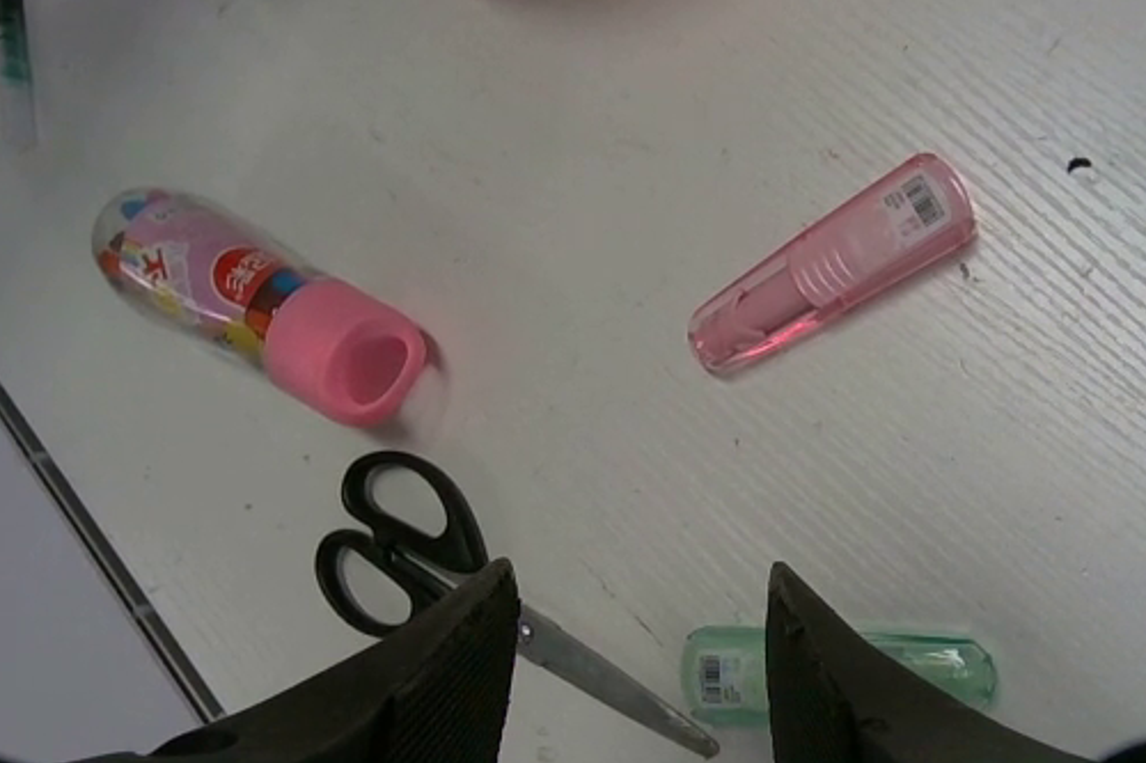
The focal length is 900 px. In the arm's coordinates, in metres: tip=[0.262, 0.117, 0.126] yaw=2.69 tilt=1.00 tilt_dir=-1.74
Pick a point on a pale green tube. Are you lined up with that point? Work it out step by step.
Pale green tube: pixel (725, 658)
Going straight down, the gripper lands at: (815, 563)
Offset right in the image ≈ -0.024 m
Offset up in the image ≈ -0.027 m
Image right, in the arm's axes = (cos(yaw), sin(yaw)) = (cos(2.69), sin(2.69)) = (-0.900, 0.436)
Image up, in the arm's axes = (-sin(yaw), cos(yaw)) = (-0.436, -0.900)
Move = offset right · image right + offset up · image up = -0.024 · (-0.900, 0.436) + (-0.027) · (-0.436, -0.900) = (0.033, 0.014) m
Target = tip + move = (0.262, 0.117) + (0.033, 0.014) = (0.295, 0.131) m
Length of the move = √(0.033² + 0.014²) = 0.036 m
Lined up (within 0.02 m)? 0.036 ≥ 0.02, so no
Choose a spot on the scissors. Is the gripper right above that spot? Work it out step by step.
Scissors: pixel (425, 562)
Going straight down, the gripper lands at: (815, 563)
Offset right in the image ≈ -0.136 m
Offset up in the image ≈ -0.003 m
Image right, in the arm's axes = (cos(yaw), sin(yaw)) = (cos(2.69), sin(2.69)) = (-0.900, 0.436)
Image up, in the arm's axes = (-sin(yaw), cos(yaw)) = (-0.436, -0.900)
Move = offset right · image right + offset up · image up = -0.136 · (-0.900, 0.436) + (-0.003) · (-0.436, -0.900) = (0.124, -0.057) m
Target = tip + move = (0.262, 0.117) + (0.124, -0.057) = (0.386, 0.060) m
Length of the move = √(0.124² + (-0.057)²) = 0.136 m
Lined up (within 0.02 m)? 0.136 ≥ 0.02, so no
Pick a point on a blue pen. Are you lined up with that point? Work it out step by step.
Blue pen: pixel (17, 79)
Going straight down, the gripper lands at: (815, 563)
Offset right in the image ≈ -0.377 m
Offset up in the image ≈ 0.213 m
Image right, in the arm's axes = (cos(yaw), sin(yaw)) = (cos(2.69), sin(2.69)) = (-0.900, 0.436)
Image up, in the arm's axes = (-sin(yaw), cos(yaw)) = (-0.436, -0.900)
Move = offset right · image right + offset up · image up = -0.377 · (-0.900, 0.436) + 0.213 · (-0.436, -0.900) = (0.246, -0.356) m
Target = tip + move = (0.262, 0.117) + (0.246, -0.356) = (0.508, -0.239) m
Length of the move = √(0.246² + (-0.356)²) = 0.433 m
Lined up (within 0.02 m)? 0.433 ≥ 0.02, so no
